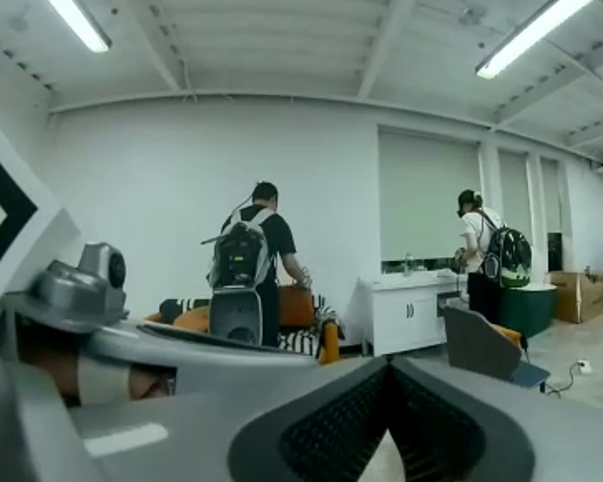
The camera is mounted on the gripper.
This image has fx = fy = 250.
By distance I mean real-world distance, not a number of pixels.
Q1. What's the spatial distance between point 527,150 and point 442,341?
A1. 10.2 feet

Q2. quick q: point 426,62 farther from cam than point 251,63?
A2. No

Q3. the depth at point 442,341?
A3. 6.5 feet

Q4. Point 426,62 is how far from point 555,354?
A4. 10.0 feet

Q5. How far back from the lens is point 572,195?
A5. 7.9 feet

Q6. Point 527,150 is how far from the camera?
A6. 8.3 feet

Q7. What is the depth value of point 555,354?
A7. 4.5 feet

